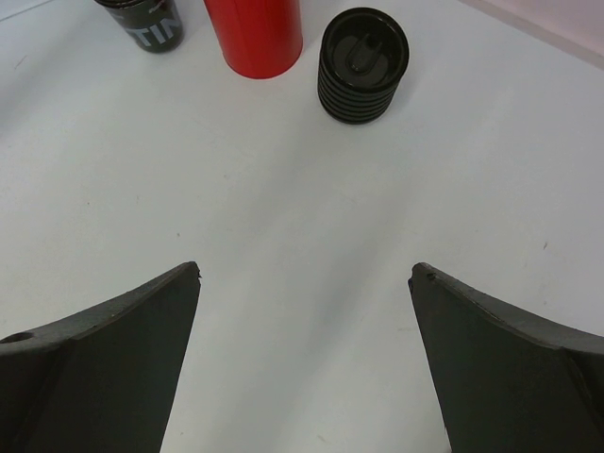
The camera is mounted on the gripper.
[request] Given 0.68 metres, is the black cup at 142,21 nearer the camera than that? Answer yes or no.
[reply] Yes
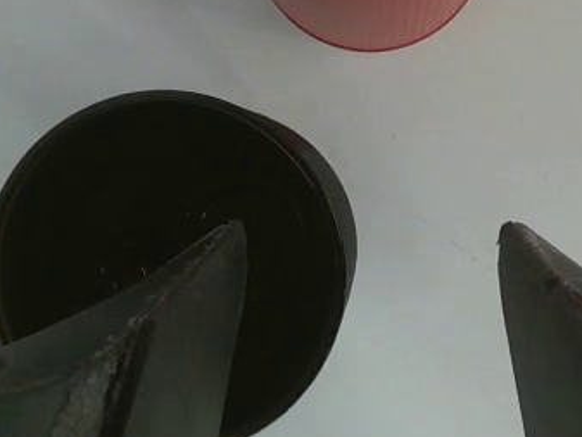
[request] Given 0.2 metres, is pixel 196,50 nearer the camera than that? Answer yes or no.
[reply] No
